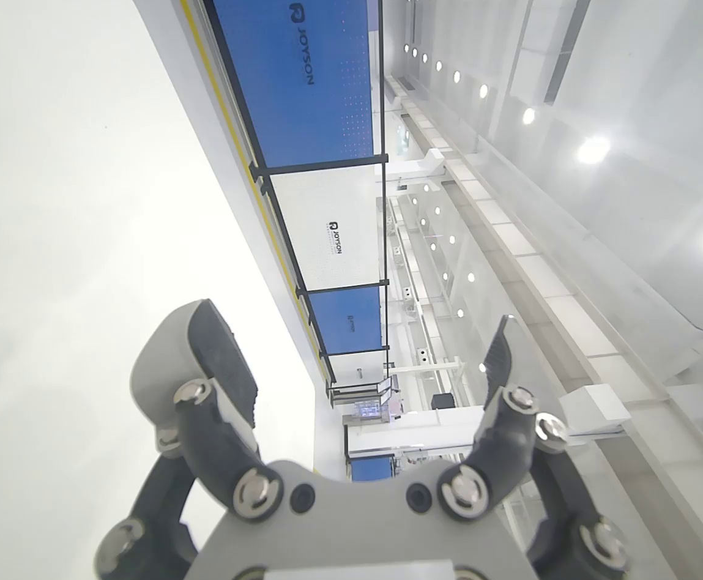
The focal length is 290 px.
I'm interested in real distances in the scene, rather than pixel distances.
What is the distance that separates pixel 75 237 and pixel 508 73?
6189 millimetres

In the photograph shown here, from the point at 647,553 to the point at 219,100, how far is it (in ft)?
18.253

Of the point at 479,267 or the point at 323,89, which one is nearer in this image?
the point at 323,89

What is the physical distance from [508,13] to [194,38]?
5.341m

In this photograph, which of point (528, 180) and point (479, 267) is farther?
point (479, 267)

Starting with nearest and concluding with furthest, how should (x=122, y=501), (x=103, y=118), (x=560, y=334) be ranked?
(x=122, y=501) → (x=103, y=118) → (x=560, y=334)

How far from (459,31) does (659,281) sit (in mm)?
6079

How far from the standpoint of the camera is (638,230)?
285.6cm

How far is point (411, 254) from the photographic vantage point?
22.306 feet

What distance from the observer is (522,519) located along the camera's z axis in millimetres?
3844

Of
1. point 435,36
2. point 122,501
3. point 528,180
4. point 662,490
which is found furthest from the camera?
point 435,36

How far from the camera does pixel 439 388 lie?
527.9 cm

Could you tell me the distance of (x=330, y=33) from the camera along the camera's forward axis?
1.789 metres

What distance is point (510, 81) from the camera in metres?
4.496

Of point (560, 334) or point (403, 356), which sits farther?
point (403, 356)

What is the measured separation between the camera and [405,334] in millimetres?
5799

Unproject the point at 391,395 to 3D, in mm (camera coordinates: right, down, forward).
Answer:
(590, 1563, 4010)

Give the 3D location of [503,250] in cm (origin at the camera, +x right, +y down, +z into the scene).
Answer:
(242.1, -62.5, 434.1)

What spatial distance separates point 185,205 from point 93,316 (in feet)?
0.632

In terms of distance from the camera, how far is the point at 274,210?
8.141ft

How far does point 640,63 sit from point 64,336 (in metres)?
4.631

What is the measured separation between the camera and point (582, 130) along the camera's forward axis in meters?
3.383

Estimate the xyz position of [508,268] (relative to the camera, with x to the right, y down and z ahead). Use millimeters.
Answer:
(2628, -362, 4552)
